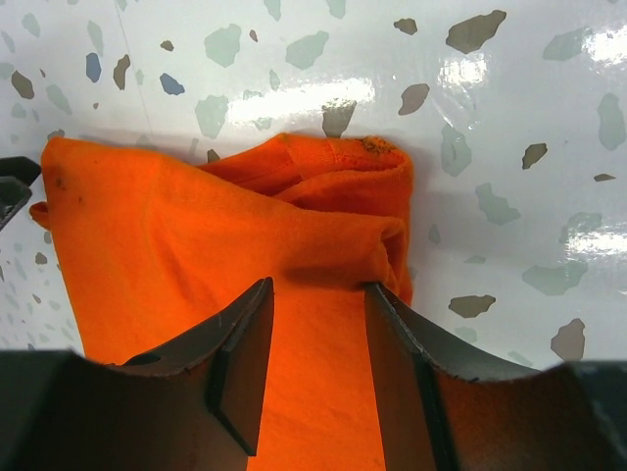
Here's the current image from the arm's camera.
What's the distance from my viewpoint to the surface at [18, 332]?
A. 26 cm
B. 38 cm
B. 38 cm
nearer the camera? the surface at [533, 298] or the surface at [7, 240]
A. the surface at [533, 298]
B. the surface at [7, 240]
A. the surface at [533, 298]
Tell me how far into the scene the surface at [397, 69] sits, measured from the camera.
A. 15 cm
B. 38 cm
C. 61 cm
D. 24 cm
A. 15 cm
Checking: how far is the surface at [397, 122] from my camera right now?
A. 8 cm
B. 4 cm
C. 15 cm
C. 15 cm
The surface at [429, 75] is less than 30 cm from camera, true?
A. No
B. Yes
B. Yes
